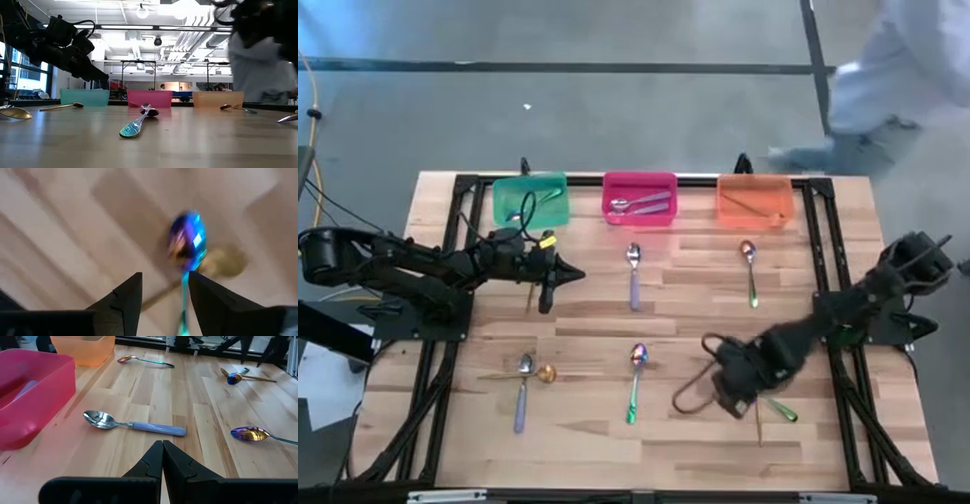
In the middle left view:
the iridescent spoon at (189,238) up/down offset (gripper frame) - Up: 2 cm.
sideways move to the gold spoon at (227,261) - Right: 7 cm.
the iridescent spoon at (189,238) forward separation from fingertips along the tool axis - 3 cm.
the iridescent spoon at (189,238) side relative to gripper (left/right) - Right.
